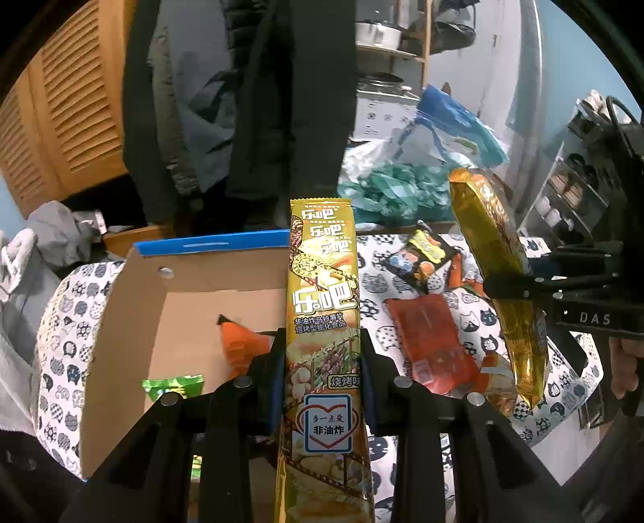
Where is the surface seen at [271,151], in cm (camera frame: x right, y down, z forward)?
(-11.5, -28.0, 52.1)

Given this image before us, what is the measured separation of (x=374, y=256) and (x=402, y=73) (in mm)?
801

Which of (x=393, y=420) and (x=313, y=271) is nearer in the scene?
(x=393, y=420)

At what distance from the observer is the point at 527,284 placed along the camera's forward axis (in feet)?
0.393

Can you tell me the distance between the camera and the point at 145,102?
319 mm

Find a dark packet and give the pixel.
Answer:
(419, 258)

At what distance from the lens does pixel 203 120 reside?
0.405m

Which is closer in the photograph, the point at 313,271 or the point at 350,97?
the point at 313,271

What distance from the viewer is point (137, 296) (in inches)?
10.43

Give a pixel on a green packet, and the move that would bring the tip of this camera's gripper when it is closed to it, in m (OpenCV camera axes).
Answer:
(173, 384), offset (-0.182, 0.106, 0.113)

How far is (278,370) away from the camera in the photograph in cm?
8.8

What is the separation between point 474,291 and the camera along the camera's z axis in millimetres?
361

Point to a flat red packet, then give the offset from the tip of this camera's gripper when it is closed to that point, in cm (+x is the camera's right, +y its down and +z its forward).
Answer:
[431, 342], offset (14.3, 5.7, 15.5)

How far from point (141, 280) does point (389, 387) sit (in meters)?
0.339

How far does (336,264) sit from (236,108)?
1.711 feet

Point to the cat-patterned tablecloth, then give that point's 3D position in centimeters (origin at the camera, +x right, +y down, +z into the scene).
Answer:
(483, 318), at (27.7, 8.0, 34.7)

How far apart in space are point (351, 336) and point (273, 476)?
0.757ft

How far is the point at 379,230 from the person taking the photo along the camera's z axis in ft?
1.742

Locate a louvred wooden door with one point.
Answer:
[69,113]

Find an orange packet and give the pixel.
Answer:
(242,342)

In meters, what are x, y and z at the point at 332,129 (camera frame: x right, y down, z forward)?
(0.022, -0.255, 0.390)

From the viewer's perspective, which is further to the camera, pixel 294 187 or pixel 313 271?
pixel 294 187

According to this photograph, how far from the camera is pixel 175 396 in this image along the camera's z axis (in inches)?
2.59
